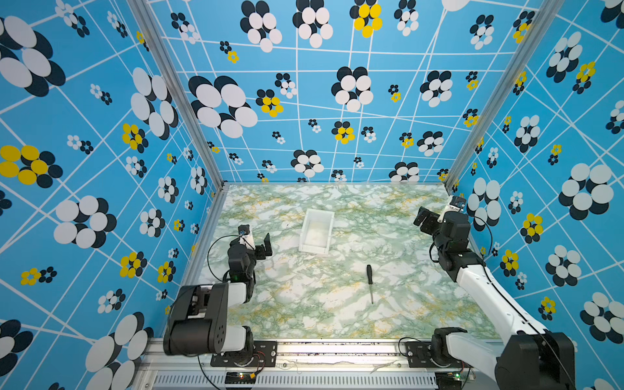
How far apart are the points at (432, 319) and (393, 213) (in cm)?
45.9
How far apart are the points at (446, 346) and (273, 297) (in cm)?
55.9
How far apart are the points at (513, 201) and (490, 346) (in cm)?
54.9
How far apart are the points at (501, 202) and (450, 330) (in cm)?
54.2
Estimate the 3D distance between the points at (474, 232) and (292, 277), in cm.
82.1
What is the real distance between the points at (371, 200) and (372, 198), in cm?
1.1
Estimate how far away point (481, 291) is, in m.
0.513
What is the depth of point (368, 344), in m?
0.781
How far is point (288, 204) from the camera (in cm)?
115.1
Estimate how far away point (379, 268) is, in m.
0.938
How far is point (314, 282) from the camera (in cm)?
90.4
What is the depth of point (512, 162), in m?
0.859
